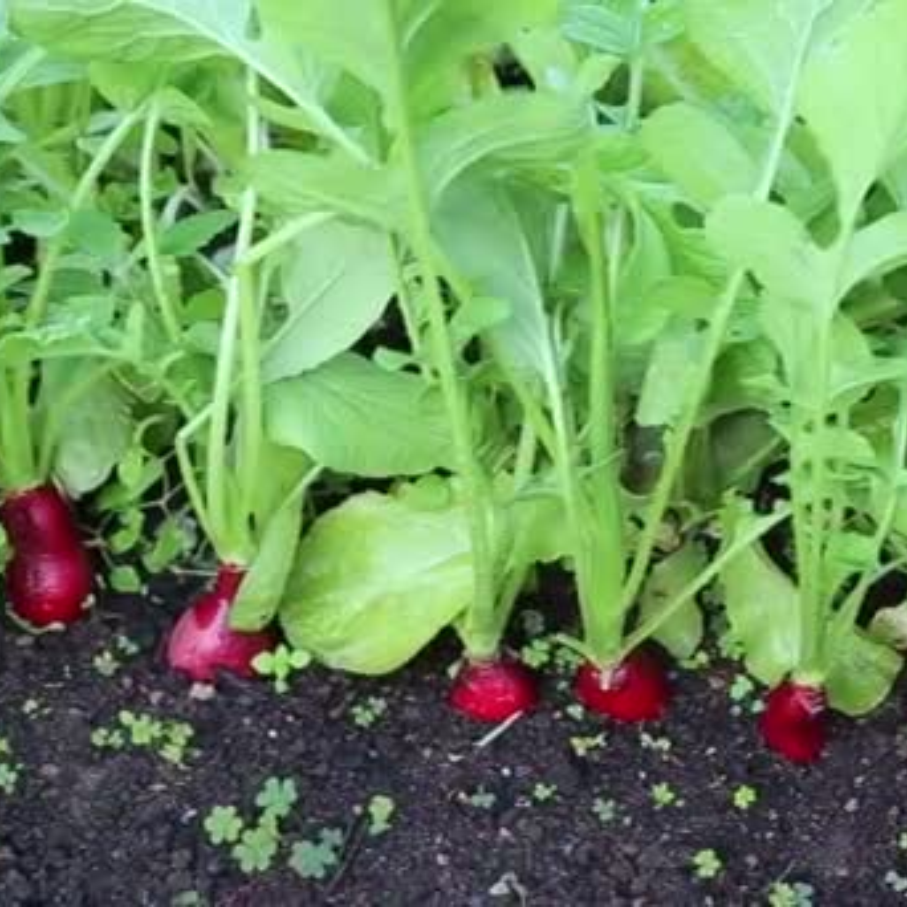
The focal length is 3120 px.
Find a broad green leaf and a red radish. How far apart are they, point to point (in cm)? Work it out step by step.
Broad green leaf: pixel (377, 582), depth: about 99.3 cm
Red radish: pixel (46, 558), depth: about 102.1 cm
Offset in the image plane: about 11.1 cm
Depth offset = 102.1 - 99.3 = 2.8 cm
Straight-line distance = sqrt(offset in the image plane^2 + depth offset^2) = sqrt(11.1^2 + 2.8^2) = 11.4 cm
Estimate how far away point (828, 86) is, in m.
0.83
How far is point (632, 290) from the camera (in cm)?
91.2
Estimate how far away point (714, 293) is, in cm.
90.1
